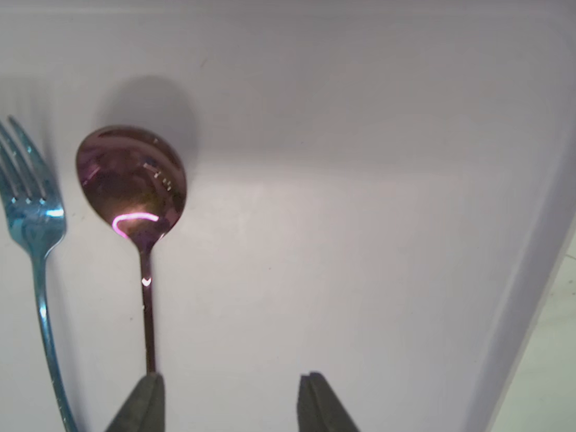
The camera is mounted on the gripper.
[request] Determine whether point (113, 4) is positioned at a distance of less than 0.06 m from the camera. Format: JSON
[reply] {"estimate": false}
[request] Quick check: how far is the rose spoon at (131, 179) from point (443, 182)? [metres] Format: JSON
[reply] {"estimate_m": 0.129}
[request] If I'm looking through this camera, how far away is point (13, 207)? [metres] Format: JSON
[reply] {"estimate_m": 0.128}
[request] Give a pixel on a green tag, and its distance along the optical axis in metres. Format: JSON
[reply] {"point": null, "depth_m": null}
